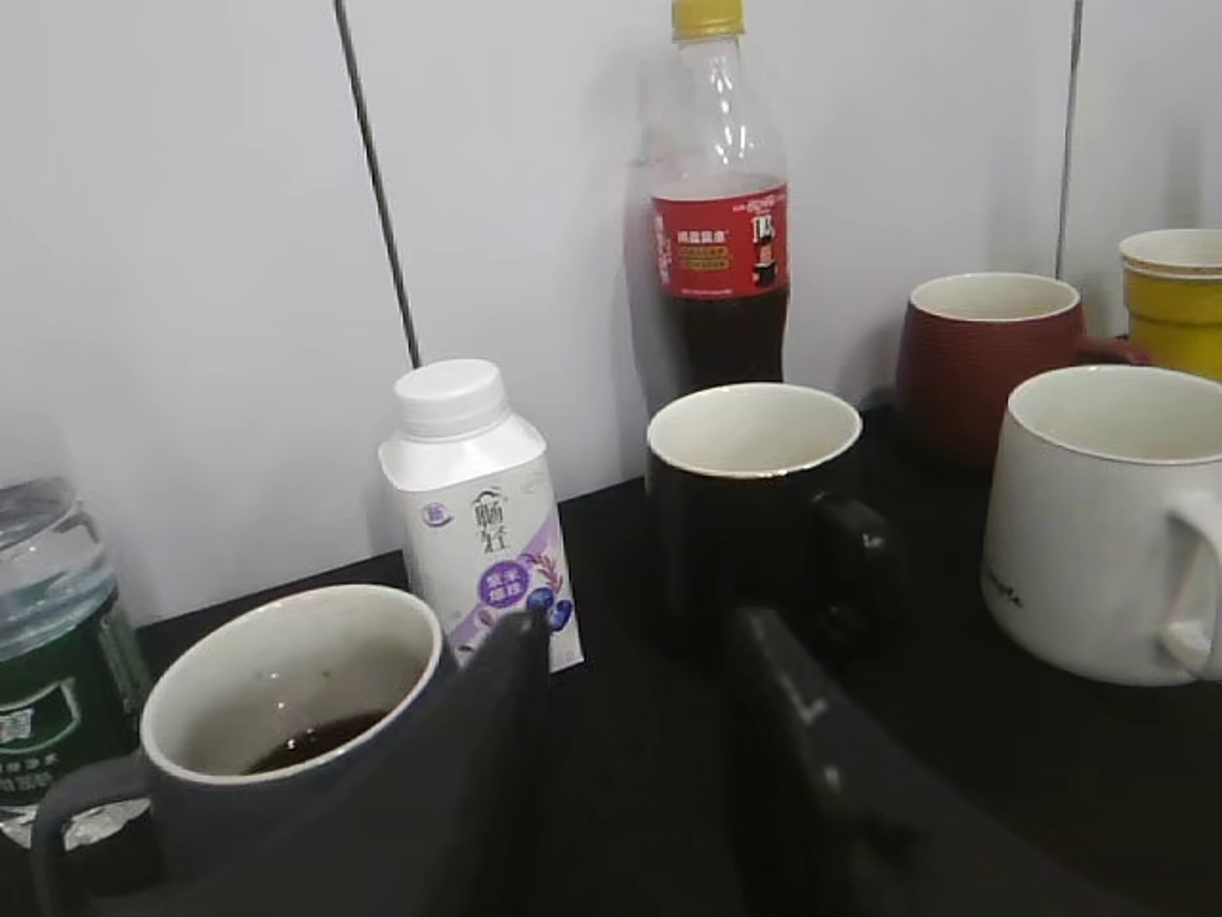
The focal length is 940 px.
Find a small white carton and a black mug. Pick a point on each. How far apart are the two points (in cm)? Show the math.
Small white carton: pixel (478, 518), depth ≈ 33.1 cm
Black mug: pixel (747, 518), depth ≈ 32.7 cm
Offset in the image plane ≈ 9.4 cm
Depth offset = 33.1 − 32.7 = 0.4 cm
Total distance = √(offset in the image plane² + depth offset²) = √(9.4² + 0.4²) = 9.4 cm
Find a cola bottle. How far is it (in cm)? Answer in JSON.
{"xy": [716, 220], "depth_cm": 41.0}
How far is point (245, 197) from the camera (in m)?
0.397
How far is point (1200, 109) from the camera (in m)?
0.602
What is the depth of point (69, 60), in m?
0.360
